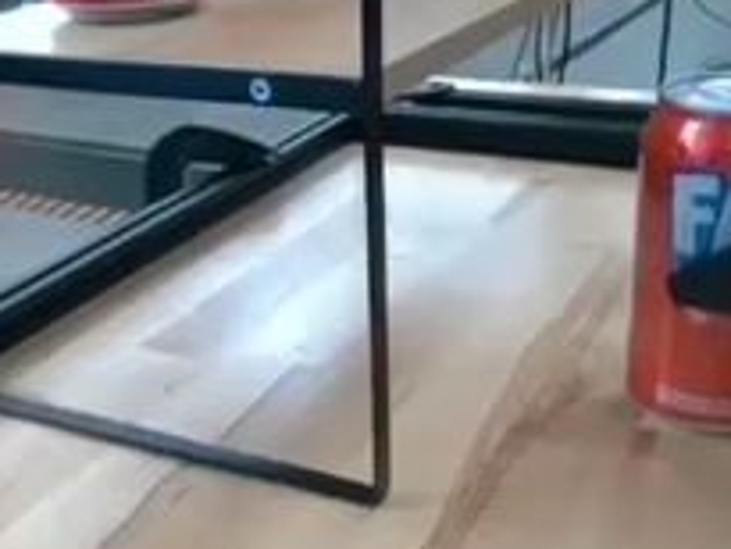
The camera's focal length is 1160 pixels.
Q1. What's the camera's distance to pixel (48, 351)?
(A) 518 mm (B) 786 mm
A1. A

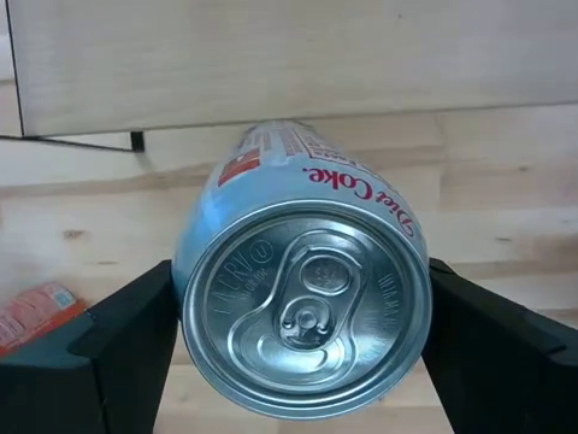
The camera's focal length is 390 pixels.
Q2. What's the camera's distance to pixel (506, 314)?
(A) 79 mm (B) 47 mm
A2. A

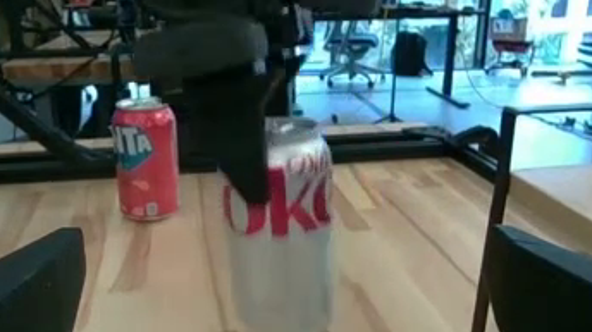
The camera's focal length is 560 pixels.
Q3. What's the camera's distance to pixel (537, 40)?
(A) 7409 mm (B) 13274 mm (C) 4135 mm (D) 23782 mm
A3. C

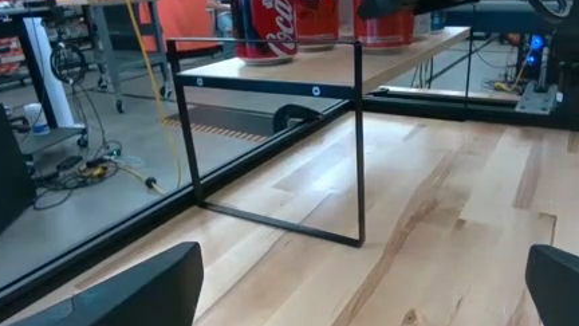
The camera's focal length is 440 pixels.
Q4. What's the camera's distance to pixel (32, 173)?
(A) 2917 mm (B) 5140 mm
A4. A

